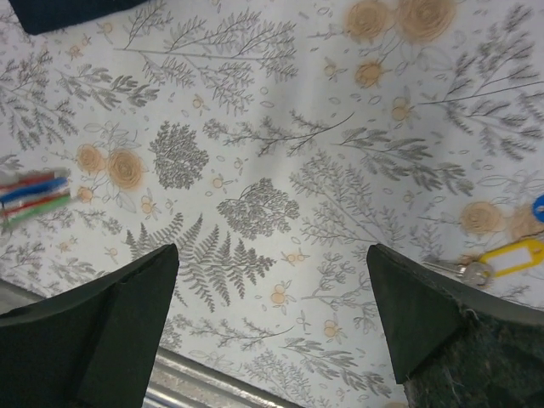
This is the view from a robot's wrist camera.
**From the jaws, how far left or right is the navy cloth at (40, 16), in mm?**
About 203 mm to the left.

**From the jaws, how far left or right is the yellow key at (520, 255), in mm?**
About 193 mm to the right.

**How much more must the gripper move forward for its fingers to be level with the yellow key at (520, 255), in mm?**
56 mm from the fingertips.

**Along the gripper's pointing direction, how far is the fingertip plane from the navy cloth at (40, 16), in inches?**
About 9.0 in.

